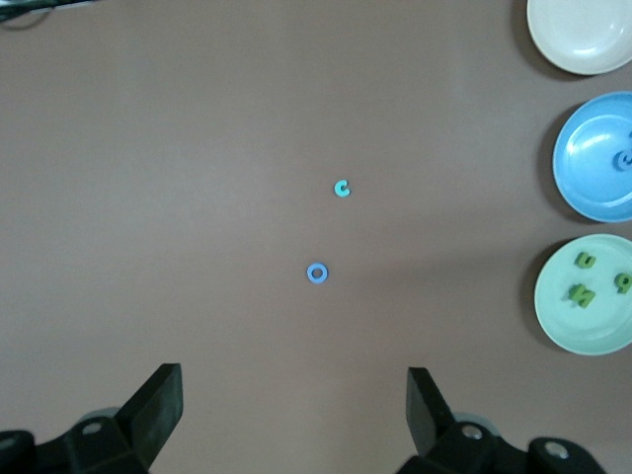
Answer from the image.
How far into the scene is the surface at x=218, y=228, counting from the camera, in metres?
0.628 metres or so.

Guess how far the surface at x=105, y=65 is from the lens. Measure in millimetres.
Roughly 603 millimetres.

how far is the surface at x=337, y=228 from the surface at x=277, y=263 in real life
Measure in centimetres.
About 11.3 centimetres, straight-line.

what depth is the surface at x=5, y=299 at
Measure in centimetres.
The camera is 64.2 centimetres from the surface at x=5, y=299.

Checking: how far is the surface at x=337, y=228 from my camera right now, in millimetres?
Somewhere near 627 millimetres.

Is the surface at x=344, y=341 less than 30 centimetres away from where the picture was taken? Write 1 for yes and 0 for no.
0

